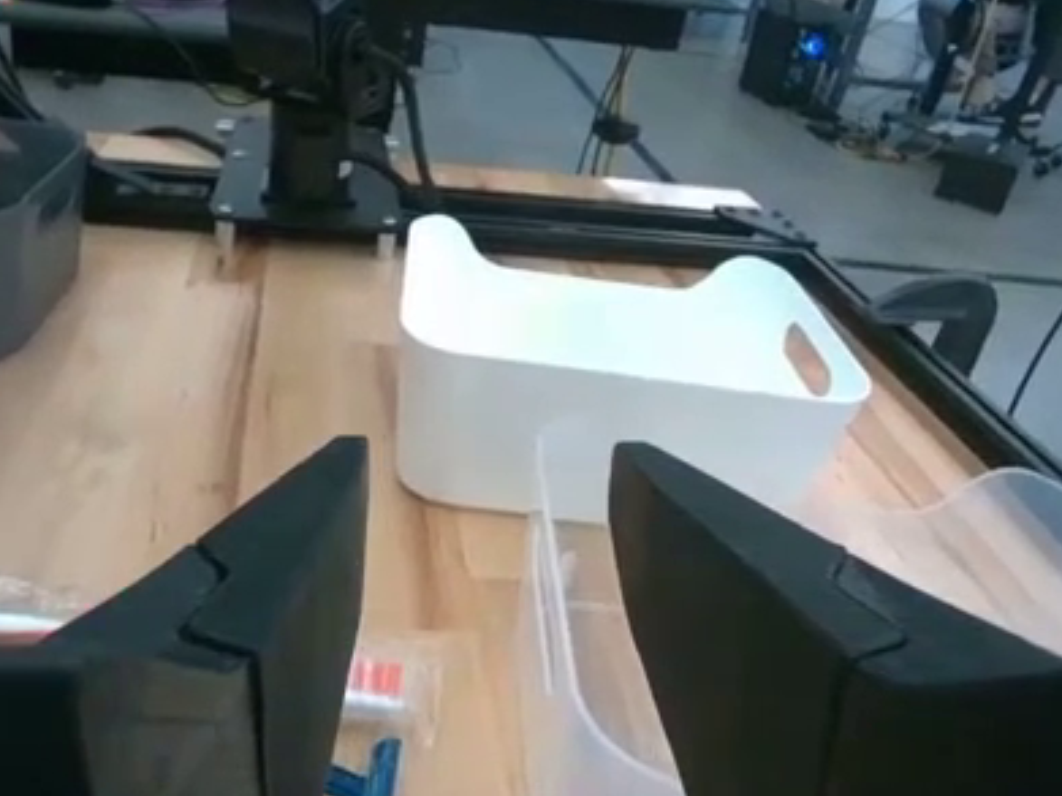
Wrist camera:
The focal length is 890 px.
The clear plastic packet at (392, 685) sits 11.7 inches from the camera.
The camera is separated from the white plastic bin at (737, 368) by 18.1 inches.
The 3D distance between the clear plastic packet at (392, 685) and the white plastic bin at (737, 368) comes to 10.1 inches.
